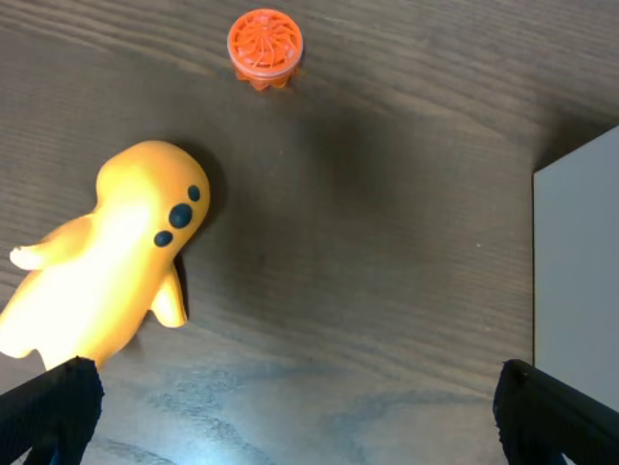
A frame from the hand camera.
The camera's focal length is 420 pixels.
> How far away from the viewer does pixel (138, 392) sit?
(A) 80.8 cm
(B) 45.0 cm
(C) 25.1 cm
(C)
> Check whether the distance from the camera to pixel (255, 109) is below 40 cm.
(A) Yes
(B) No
(A)
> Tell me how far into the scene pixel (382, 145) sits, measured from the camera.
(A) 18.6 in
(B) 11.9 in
(B)
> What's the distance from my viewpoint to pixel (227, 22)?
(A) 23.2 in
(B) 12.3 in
(B)
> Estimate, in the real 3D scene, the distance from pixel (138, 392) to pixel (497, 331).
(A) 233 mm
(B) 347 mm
(A)
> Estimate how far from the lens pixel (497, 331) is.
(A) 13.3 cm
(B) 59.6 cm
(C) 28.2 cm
(C)
